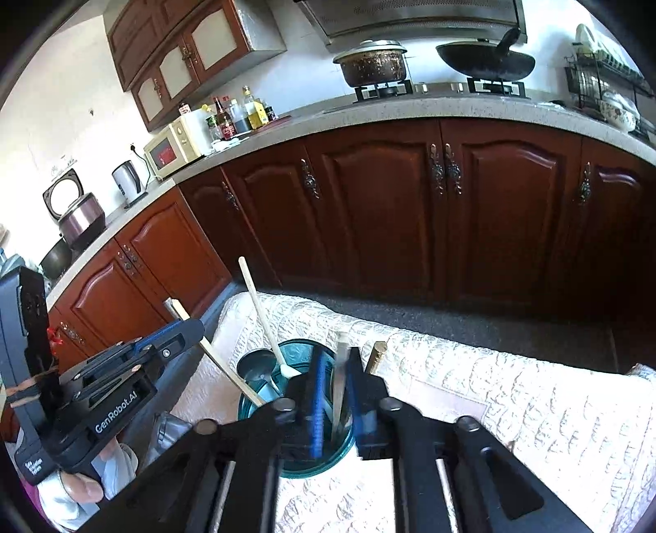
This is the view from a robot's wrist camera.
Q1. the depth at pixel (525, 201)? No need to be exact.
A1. Pixel (525, 201) sits about 0.50 m away.

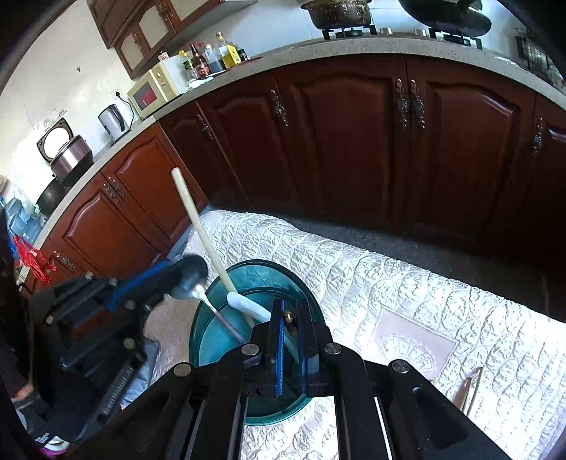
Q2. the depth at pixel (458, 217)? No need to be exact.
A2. Pixel (458, 217) sits about 0.60 m away.

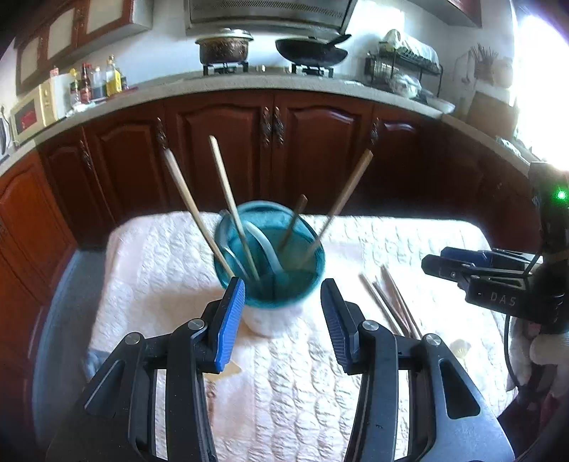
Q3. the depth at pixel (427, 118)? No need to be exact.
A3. Pixel (427, 118) sits about 0.75 m away.

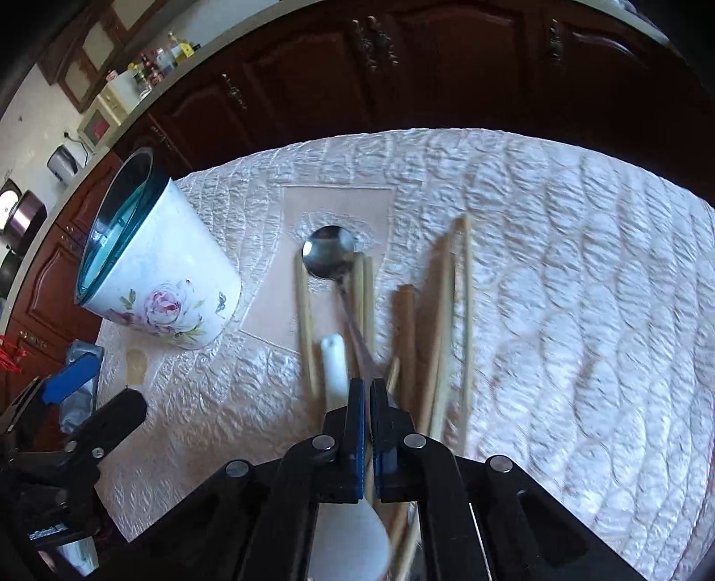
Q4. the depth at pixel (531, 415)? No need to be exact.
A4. Pixel (531, 415) sits about 0.12 m away.

